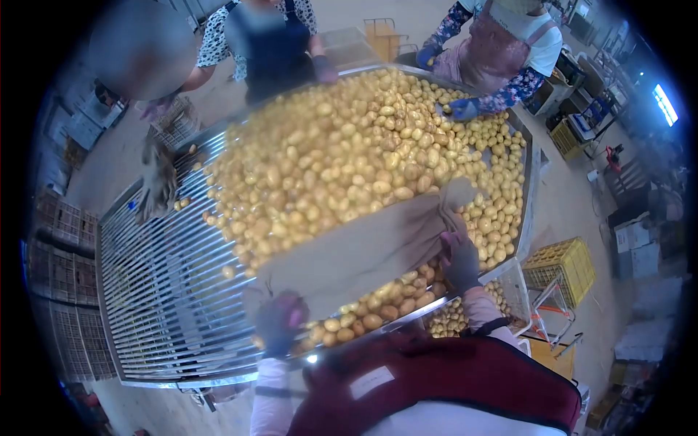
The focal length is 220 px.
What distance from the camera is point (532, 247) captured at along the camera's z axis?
1.28 metres

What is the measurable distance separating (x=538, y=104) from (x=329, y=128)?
2249 mm

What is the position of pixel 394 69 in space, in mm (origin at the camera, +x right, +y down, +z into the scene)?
(140, -648, 767)

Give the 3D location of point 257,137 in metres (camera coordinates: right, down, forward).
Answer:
(-0.353, -0.290, 0.660)

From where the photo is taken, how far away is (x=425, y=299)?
560 millimetres

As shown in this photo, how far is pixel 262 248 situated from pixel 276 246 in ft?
0.16

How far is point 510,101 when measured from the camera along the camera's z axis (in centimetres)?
57.4

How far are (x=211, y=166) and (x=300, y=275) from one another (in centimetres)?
56.4

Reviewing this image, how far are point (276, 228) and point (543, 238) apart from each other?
1.75 m

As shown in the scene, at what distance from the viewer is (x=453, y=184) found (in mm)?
572

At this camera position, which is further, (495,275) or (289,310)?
(495,275)

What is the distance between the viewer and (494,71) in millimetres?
628

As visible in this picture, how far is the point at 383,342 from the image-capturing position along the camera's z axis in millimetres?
456

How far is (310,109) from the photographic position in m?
0.61

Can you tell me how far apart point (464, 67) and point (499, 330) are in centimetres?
103.3

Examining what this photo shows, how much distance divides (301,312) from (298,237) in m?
0.20

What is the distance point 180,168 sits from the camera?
2.417ft

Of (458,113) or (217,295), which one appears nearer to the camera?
(217,295)

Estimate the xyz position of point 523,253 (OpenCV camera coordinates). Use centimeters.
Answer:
(50.8, 9.5, 56.1)

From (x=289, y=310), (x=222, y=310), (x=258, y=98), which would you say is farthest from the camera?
(x=258, y=98)

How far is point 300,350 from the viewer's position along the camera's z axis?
1.720ft

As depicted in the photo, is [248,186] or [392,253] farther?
[248,186]

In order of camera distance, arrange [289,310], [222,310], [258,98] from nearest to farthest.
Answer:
1. [289,310]
2. [222,310]
3. [258,98]
